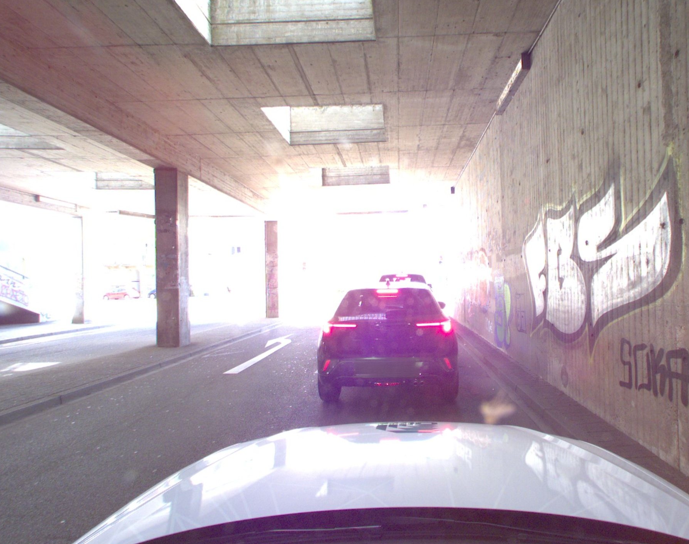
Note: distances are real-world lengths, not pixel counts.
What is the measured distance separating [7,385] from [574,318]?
25.5 feet

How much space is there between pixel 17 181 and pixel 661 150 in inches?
653

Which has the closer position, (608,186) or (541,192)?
(608,186)

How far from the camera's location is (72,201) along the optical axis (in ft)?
54.2

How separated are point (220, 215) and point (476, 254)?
1306cm

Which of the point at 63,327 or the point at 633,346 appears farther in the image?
the point at 63,327

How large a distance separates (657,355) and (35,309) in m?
21.1

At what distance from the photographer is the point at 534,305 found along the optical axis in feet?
17.5

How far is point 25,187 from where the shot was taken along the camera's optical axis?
14327 millimetres

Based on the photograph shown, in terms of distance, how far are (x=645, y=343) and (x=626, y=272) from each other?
2.14 feet

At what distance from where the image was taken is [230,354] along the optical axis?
8.48 meters

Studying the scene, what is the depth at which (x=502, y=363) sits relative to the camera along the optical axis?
6.11 meters

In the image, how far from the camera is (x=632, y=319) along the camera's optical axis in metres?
2.93

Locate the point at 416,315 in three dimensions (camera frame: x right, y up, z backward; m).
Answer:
(0.89, -0.51, -4.40)

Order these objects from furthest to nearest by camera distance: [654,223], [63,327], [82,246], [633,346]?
1. [82,246]
2. [63,327]
3. [633,346]
4. [654,223]

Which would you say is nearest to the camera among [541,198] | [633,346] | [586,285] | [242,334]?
[633,346]

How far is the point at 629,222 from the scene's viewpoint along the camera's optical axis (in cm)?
297

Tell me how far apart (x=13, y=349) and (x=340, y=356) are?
10.9 m

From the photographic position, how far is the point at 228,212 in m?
18.0

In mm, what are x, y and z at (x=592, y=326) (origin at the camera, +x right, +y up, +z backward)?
(2653, -579, -3614)

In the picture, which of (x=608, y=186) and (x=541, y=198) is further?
(x=541, y=198)

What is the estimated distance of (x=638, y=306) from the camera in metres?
2.85

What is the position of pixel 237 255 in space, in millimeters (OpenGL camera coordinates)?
(-13088, 1986, -50931)
